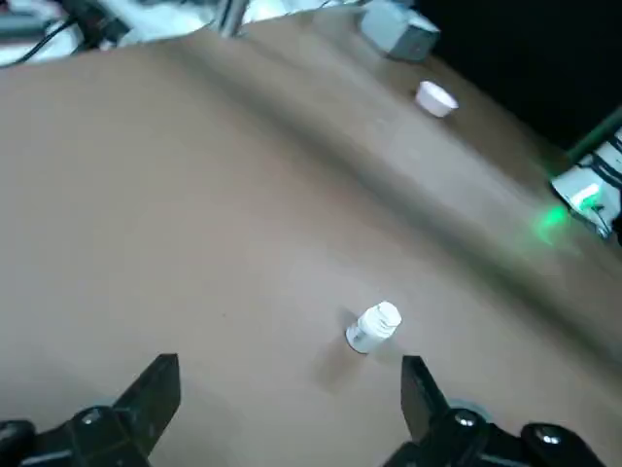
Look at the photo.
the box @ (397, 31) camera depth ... 118.3 centimeters.
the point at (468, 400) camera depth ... 43.8 centimeters.
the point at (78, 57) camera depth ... 45.9 centimeters.
